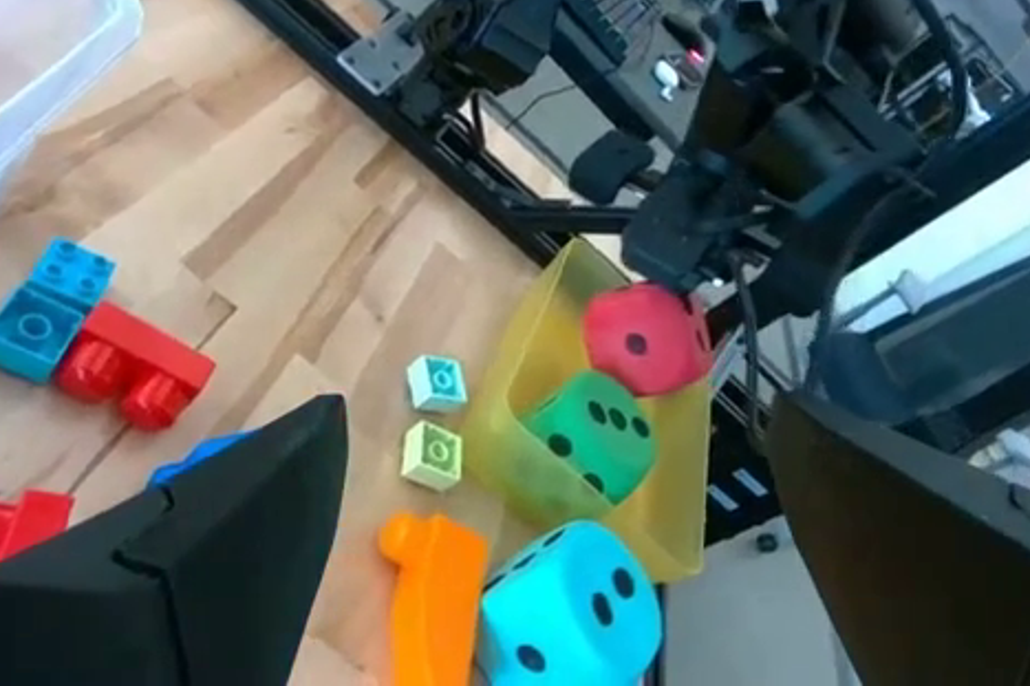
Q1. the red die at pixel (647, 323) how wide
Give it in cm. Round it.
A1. It's about 9 cm across.

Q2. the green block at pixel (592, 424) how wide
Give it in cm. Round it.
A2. It's about 8 cm across.

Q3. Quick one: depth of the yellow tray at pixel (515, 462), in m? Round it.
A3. Looks like 0.47 m.

